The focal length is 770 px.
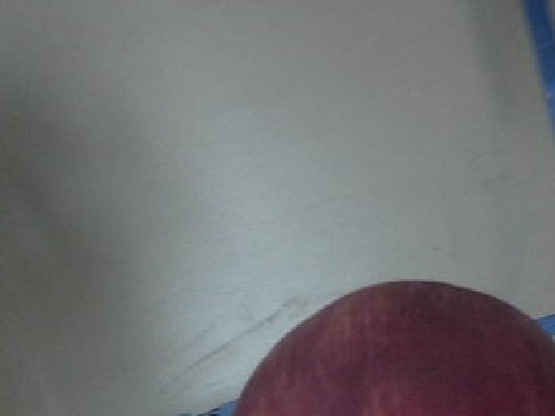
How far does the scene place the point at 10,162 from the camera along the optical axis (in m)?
0.323

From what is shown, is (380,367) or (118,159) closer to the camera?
(380,367)

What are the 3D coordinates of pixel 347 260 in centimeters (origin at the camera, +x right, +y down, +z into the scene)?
(2.9, 2.1, 31.6)

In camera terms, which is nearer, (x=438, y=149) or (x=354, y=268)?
(x=438, y=149)

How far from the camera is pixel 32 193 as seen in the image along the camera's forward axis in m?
0.327

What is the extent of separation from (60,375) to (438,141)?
19.9 centimetres

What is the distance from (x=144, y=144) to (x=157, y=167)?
11 mm

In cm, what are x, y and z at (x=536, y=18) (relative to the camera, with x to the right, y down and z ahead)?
(9.4, -6.9, 27.1)

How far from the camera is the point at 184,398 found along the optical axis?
0.352 m

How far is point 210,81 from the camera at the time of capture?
0.298 metres

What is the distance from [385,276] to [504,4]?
0.389 ft

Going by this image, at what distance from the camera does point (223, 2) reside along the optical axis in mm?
286

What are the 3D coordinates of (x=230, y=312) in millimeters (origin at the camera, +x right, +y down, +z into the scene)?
(-20, 45, 333)

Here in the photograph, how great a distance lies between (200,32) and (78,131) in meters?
0.065

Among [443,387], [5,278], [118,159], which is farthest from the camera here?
[5,278]

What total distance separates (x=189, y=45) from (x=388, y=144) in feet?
0.279

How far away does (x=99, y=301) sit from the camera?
1.118 feet

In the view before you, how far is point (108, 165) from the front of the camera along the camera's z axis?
0.317 meters

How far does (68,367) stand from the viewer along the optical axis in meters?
0.356

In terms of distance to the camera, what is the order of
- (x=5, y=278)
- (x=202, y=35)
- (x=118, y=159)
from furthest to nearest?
1. (x=5, y=278)
2. (x=118, y=159)
3. (x=202, y=35)

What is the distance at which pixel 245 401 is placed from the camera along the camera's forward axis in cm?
14.5

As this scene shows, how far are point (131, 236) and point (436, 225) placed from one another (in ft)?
0.414

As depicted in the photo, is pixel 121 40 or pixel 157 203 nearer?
pixel 121 40
